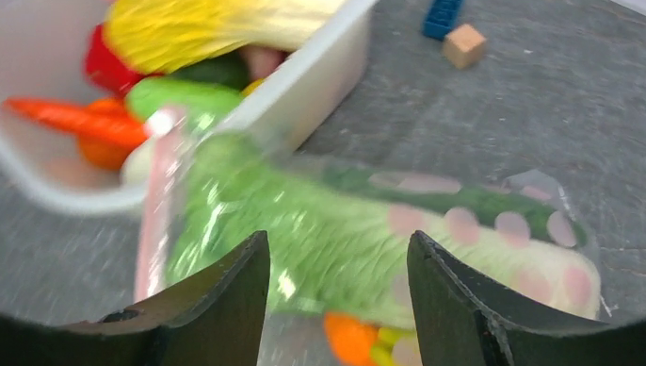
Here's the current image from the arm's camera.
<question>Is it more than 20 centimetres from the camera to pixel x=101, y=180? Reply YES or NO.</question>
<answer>YES</answer>
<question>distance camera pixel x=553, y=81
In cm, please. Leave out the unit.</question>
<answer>42.8</answer>
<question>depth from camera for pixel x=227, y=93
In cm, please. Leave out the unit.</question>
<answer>33.8</answer>
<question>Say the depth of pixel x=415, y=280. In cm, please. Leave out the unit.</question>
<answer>13.3</answer>
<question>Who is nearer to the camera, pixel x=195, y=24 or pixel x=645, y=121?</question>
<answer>pixel x=195, y=24</answer>
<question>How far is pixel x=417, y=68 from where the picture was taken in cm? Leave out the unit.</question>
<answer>45.4</answer>
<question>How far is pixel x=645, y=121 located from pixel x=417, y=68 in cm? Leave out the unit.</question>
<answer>23.8</answer>
